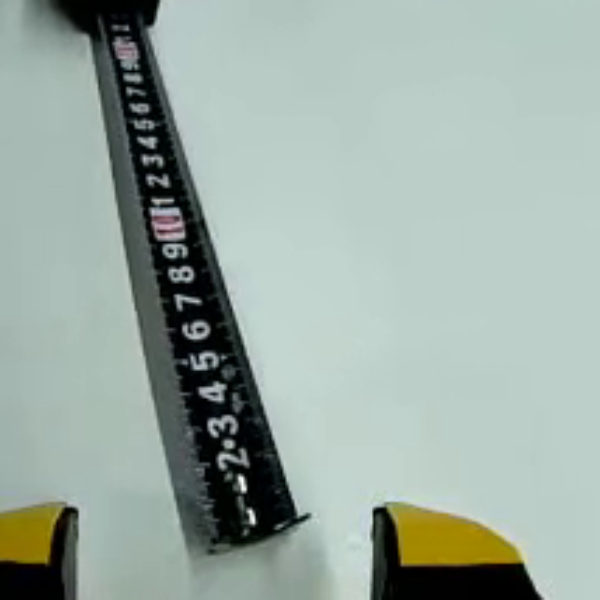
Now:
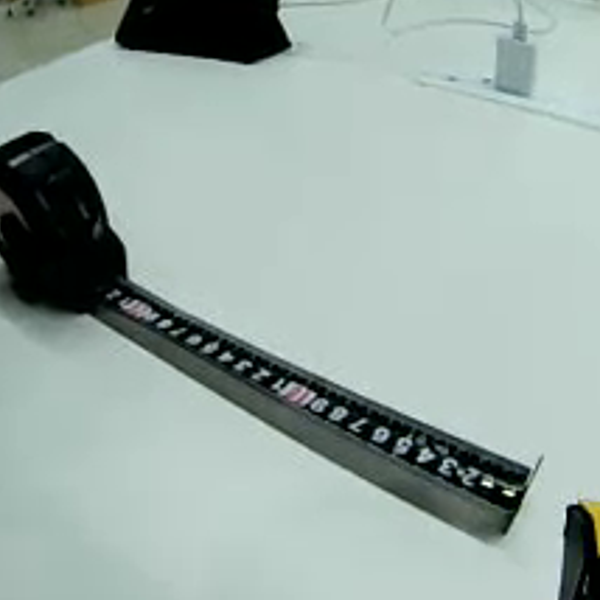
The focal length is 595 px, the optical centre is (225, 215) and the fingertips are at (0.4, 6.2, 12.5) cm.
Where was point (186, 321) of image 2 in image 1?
[153, 87]
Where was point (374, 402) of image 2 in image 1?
[226, 293]
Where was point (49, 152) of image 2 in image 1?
out of view
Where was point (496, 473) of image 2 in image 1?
[258, 484]
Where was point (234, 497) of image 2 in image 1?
[24, 278]
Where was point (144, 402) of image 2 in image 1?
[47, 138]
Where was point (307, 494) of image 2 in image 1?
[80, 327]
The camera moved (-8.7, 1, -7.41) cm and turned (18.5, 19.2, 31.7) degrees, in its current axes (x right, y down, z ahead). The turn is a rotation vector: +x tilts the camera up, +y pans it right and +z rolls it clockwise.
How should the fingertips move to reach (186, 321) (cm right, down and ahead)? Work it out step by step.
Match in image 1: (153, 87)
Lens distortion: small
Corrected for the turn = (153, 87) rotated by (-18.5, -19.2, -31.7) degrees = (-67, 392)
Disparity in x = -67 - 186 = -253 px
Pixels from centre = -67 - 225 = -292 px
Depth = (focal length * move right - pixels from centre * move ahead) / disparity = (595 * (-8.7) - (-292) * (-7.41)) / (-253) = (-5176.5 - 2163.72) / (-253) = -7340.22 / (-253) = 29.0 cm
Right of the camera = (x - centre x) * depth / focal length = (186 - 225) * 29.0 / 595 = -1.9 cm
Down from the camera = (y - centre y) * depth / focal length = (321 - 215) * 29.0 / 595 = 5.2 cm
Offset = (right, down, depth) - fingertips = (-1.9, 5.2, 29.0) - (0.4, 6.2, 12.5) = (-2.3, -1.0, 16.5) cm
If I closed now, would that point be between the fingertips? no
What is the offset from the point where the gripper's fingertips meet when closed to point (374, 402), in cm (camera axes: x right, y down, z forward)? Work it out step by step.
Match in image 1: (226, 293)
Lens distortion: large, but it mostly cancels out here
Corrected for the turn = (226, 293) rotated by (-18.5, -19.2, -31.7) degrees = (125, 549)
Disparity in x = 125 - 374 = -249 px
Pixels from centre = 125 - 225 = -100 px
Depth = (focal length * move right - pixels from centre * move ahead) / disparity = (595 * (-8.7) - (-100) * (-7.41)) / (-249) = (-5176.5 - 741) / (-249) = -5917.5 / (-249) = 23.8 cm
Right of the camera: about 6.3 cm
Down from the camera: about 7.9 cm
Offset = (right, down, depth) - fingertips = (6.3, 7.9, 23.8) - (0.4, 6.2, 12.5) = (5.9, 1.7, 11.3) cm
If I closed now, would that point be between the fingertips? no
